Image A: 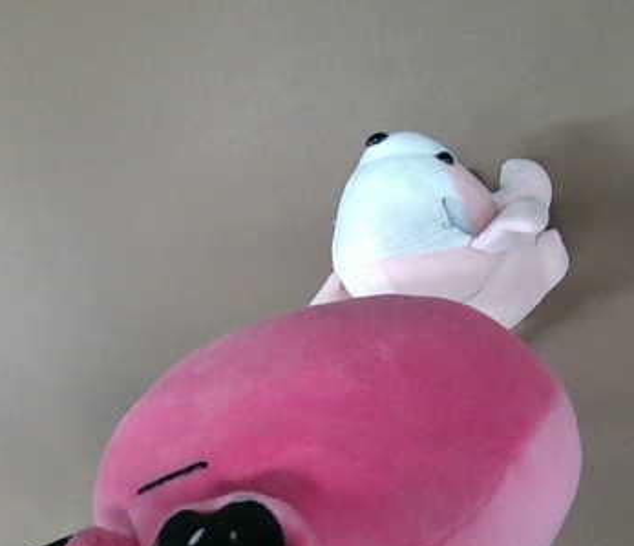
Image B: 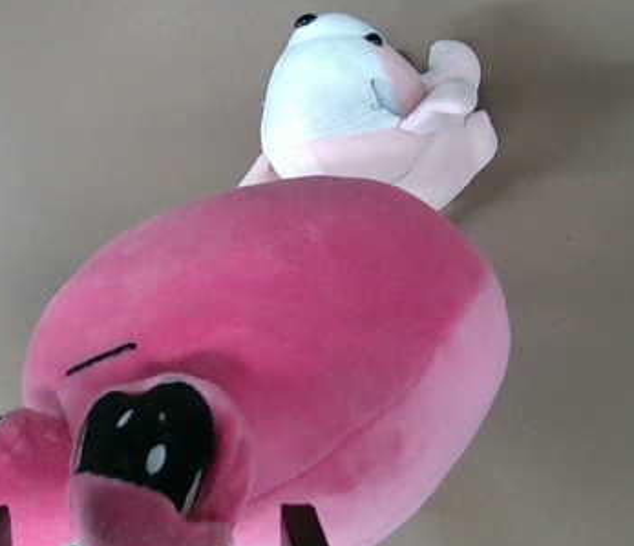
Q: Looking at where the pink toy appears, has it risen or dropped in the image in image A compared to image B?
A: dropped
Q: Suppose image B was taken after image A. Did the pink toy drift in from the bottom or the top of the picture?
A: the bottom
